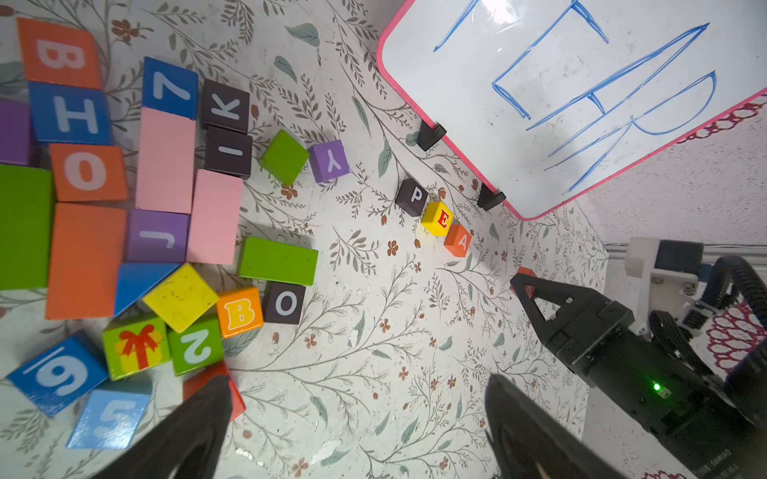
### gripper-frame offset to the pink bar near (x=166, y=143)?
Left 12.8 centimeters, up 6.0 centimeters, forward 11.8 centimeters

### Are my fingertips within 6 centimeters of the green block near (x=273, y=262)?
No

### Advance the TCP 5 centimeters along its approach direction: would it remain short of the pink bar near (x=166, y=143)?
Yes

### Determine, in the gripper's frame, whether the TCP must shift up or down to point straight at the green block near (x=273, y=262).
Down

